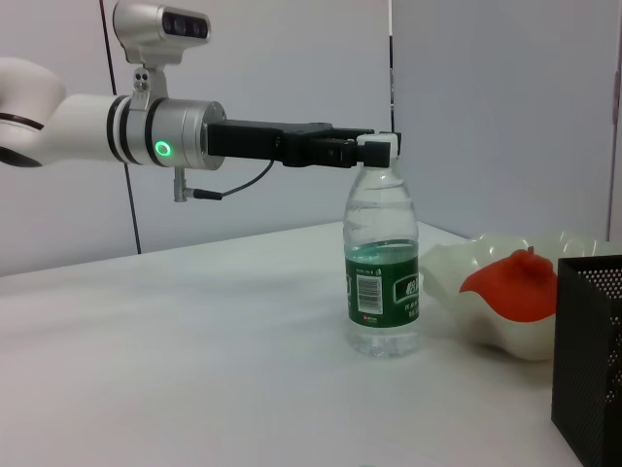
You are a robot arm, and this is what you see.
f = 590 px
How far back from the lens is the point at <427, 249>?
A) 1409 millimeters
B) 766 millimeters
B) 766 millimeters
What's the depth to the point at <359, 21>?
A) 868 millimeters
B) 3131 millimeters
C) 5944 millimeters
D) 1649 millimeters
A) 868 millimeters
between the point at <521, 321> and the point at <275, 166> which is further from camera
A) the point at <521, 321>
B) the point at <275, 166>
B) the point at <275, 166>
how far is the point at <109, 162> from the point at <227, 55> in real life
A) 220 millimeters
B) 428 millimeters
A) 220 millimeters
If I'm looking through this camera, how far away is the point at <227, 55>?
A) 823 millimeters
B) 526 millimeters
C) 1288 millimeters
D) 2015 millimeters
A) 823 millimeters
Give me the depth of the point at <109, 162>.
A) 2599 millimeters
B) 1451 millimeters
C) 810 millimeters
C) 810 millimeters
